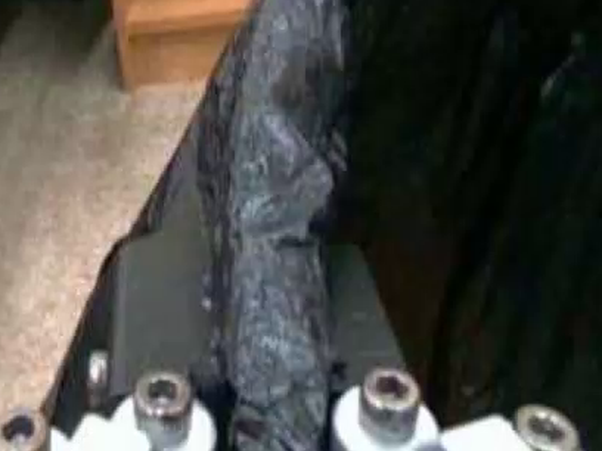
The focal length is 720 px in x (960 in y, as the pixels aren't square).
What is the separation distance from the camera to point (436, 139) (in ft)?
0.625

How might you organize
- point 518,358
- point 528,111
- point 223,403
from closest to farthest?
1. point 223,403
2. point 528,111
3. point 518,358

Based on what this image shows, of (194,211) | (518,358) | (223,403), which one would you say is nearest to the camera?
(223,403)

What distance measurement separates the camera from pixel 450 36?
0.172 m

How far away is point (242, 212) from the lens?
0.103 meters

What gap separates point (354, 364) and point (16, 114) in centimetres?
82.8

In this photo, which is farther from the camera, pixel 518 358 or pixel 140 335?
pixel 518 358

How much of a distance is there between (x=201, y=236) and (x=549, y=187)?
12.6cm

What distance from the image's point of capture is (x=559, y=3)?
18.4 cm

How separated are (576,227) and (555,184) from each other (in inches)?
0.51

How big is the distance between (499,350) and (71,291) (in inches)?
18.48

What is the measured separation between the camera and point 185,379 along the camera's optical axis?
92 millimetres

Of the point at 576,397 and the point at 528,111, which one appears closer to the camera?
the point at 528,111

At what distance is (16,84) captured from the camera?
889 mm

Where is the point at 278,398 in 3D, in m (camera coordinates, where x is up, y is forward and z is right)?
(-0.017, 0.093, -0.003)

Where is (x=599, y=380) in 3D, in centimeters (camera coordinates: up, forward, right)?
(-3.5, 23.2, 8.6)

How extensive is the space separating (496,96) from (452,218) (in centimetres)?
2.8

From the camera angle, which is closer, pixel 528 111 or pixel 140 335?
pixel 140 335

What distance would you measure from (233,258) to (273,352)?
1.2 centimetres

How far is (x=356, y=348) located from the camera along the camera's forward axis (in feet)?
0.340

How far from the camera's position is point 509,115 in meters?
0.198

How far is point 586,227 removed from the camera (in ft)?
0.714

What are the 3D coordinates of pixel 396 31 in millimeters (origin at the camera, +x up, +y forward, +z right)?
(30, 156, 19)
